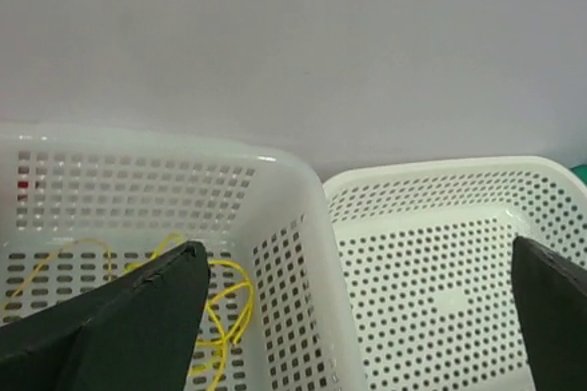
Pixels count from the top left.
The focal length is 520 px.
Prompt: Tell me whether the jaws would still fall short of the white basket at pixel 424,231 once pushed 4.5 in along their axis. Return a boolean.
Response: true

Prompt: Operator check: the white basket at pixel 424,231 left or right of TCP?
Response: My answer: right.

